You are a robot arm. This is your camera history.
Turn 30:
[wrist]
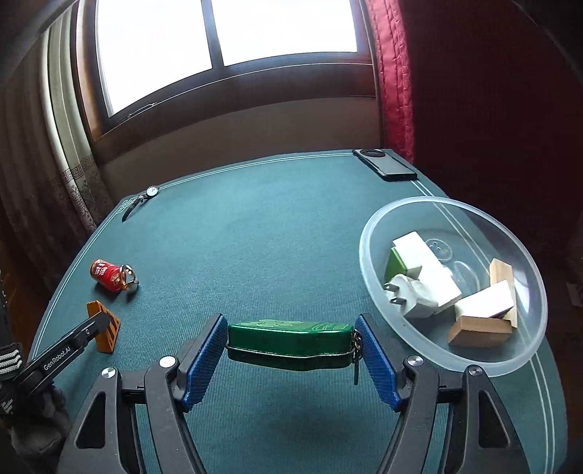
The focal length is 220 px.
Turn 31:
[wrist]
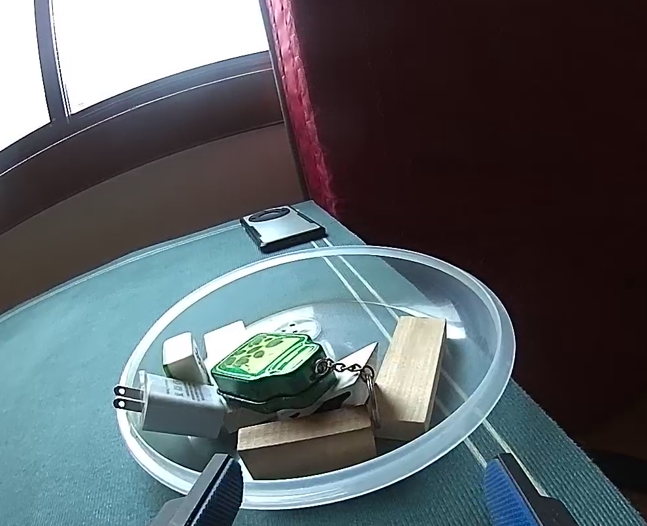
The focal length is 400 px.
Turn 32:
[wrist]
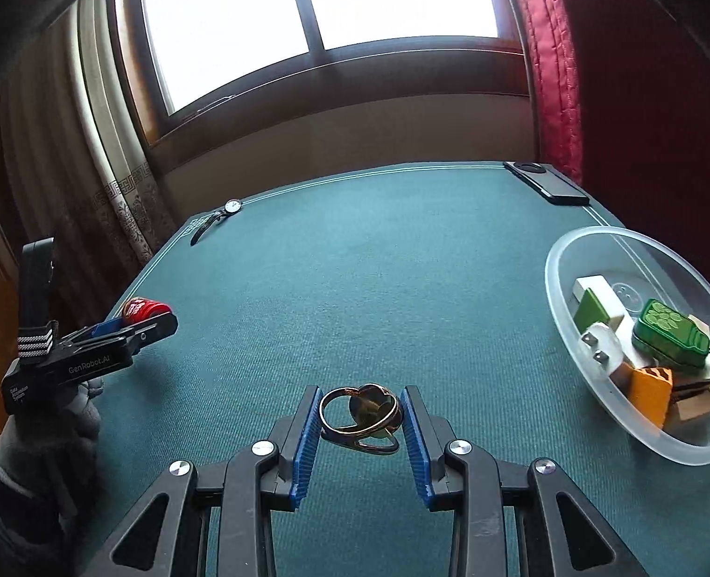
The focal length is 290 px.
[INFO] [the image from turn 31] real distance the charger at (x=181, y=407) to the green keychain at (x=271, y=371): 5 cm.
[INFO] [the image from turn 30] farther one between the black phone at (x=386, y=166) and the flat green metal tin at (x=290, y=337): The black phone.
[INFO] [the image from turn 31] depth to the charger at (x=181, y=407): 18 cm.
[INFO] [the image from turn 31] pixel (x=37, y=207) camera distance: 65 cm.
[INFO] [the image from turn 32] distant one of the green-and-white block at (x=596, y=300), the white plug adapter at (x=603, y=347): The green-and-white block.
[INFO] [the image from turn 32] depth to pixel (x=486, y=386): 15 cm.
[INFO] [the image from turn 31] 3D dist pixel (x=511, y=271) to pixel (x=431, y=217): 18 cm.
